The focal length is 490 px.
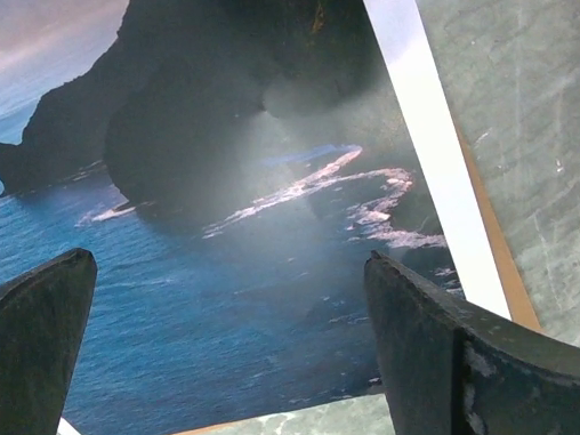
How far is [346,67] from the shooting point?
0.188 meters

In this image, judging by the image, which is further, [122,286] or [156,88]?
[122,286]

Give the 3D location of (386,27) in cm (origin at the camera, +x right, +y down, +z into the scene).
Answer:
(3.5, -6.9, 18.0)

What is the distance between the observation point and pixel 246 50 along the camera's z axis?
18.4 cm

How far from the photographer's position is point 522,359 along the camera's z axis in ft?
0.246

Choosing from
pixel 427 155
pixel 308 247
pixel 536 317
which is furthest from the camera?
pixel 536 317

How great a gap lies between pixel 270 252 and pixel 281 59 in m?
0.094

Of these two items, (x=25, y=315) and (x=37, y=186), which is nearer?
(x=25, y=315)

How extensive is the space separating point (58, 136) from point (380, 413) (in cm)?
24.6

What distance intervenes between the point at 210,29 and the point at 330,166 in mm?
74

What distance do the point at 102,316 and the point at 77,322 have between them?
146 millimetres

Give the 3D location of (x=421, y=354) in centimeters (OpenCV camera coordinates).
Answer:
(2.7, 2.8, 10.4)

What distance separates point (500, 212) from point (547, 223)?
0.85 inches

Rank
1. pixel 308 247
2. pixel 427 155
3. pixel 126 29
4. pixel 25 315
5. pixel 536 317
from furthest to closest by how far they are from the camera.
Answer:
pixel 536 317 → pixel 308 247 → pixel 427 155 → pixel 126 29 → pixel 25 315

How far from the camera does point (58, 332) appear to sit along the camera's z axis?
0.118 meters

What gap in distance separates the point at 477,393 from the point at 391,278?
47 millimetres

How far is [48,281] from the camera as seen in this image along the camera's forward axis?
0.367 ft

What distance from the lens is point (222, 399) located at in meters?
0.305

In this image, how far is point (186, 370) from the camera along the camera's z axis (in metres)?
0.292

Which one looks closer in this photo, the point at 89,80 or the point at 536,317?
the point at 89,80

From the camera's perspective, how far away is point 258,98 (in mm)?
195

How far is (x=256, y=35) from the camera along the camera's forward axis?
0.594 feet

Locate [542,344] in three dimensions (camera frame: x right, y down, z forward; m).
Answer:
(0.041, 0.021, 0.085)
